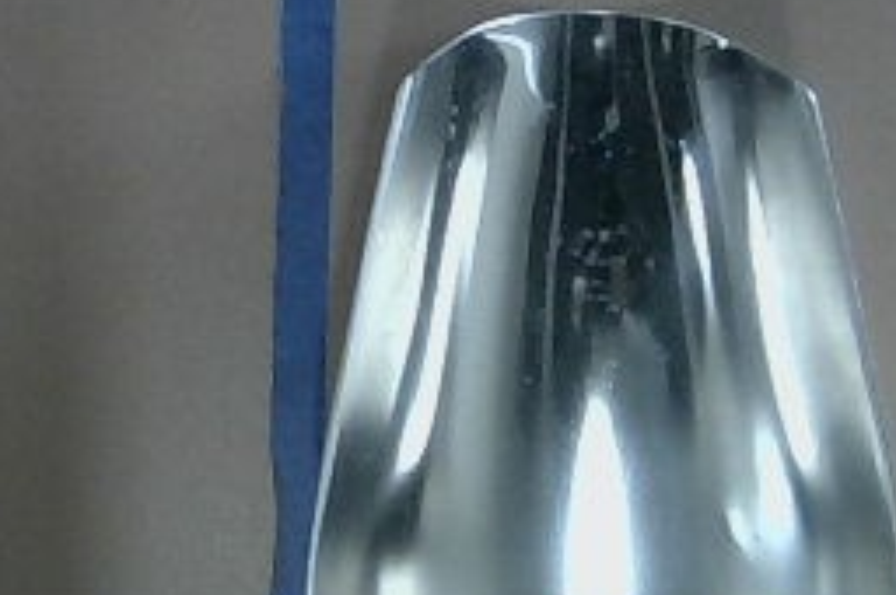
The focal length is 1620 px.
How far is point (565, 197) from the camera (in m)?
0.277
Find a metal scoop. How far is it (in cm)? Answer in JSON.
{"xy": [610, 561], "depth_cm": 27.3}
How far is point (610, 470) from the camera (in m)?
0.273
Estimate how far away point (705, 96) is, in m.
0.280
